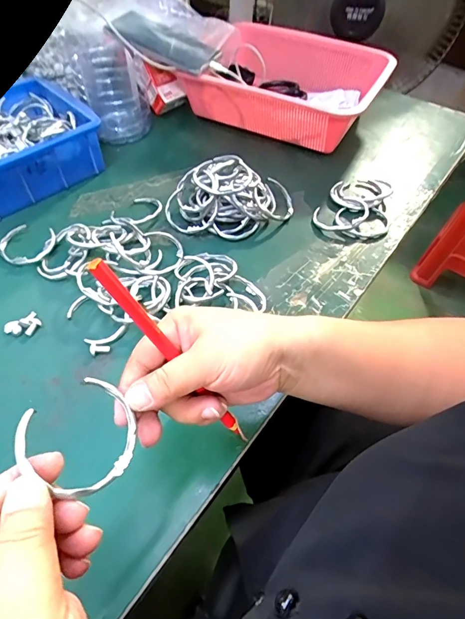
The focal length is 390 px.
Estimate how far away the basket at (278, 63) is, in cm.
60.6
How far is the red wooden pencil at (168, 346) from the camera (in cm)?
24.5
